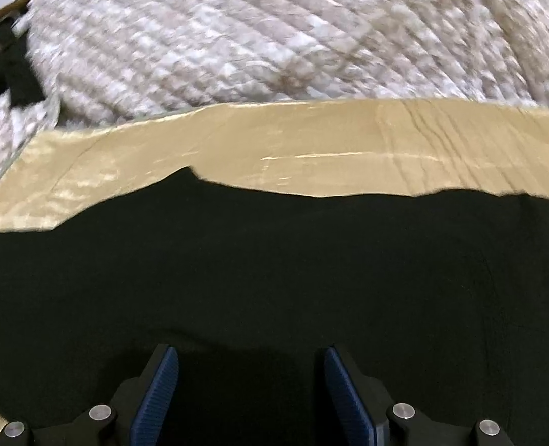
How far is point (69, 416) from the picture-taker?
98 millimetres

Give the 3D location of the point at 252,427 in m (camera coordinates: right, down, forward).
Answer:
(-0.007, 0.076, 0.097)

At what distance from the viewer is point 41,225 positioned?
29.2 centimetres

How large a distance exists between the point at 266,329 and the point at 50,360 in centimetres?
11.8

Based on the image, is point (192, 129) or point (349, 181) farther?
point (192, 129)

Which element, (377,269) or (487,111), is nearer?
(377,269)

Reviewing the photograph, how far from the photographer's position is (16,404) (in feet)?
0.319

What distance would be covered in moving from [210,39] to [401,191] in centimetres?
38.9

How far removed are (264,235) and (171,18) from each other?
1.505 ft

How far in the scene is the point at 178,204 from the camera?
217 mm

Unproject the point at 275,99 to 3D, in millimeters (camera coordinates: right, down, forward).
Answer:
(4, -192, 454)

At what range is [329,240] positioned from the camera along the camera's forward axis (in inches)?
6.40

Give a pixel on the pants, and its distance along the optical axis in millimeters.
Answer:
(277,287), 145 millimeters

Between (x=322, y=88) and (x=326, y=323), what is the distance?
1.315 feet

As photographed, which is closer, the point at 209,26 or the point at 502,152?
the point at 502,152

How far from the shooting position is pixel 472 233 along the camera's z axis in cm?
15.1

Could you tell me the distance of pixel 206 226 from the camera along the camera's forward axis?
7.51 inches

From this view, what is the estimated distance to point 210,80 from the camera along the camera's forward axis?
1.470 ft
